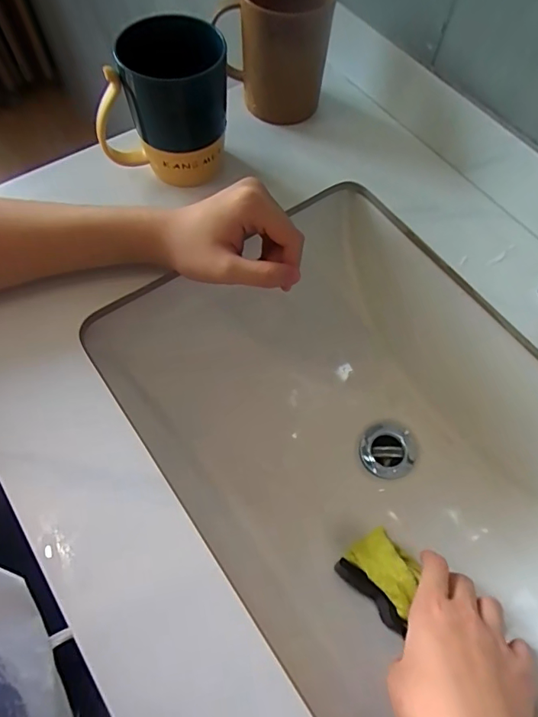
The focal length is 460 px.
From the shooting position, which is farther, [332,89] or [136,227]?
[332,89]

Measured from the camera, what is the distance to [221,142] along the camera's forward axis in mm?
416

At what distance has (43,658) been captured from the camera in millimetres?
414

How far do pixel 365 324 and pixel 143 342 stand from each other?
0.262 m

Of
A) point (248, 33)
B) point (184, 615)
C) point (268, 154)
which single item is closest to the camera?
point (184, 615)

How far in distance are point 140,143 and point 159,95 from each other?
67 mm

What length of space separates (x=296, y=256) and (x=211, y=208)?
74 mm

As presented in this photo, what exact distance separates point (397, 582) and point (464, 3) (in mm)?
480

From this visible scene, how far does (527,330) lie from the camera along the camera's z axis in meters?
0.383

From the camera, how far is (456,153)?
0.442 m

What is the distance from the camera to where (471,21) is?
38.5 cm

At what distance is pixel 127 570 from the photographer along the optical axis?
0.970ft

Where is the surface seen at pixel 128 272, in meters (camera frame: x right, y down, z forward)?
(-0.118, -0.072, 0.385)

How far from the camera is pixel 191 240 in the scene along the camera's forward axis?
340 mm

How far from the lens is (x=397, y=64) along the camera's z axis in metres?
0.439

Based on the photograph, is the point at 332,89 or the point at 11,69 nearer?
the point at 332,89

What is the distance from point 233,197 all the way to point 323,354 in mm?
195

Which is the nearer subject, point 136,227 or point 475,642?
point 475,642

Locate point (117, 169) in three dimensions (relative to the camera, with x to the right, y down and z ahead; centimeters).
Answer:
(-14.5, -18.0, 43.7)

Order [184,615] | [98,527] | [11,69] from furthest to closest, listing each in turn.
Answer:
[11,69]
[98,527]
[184,615]

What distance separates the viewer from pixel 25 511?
1.019 feet

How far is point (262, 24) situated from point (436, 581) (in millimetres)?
476

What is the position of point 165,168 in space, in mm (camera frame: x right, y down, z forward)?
(-94, -173, 416)
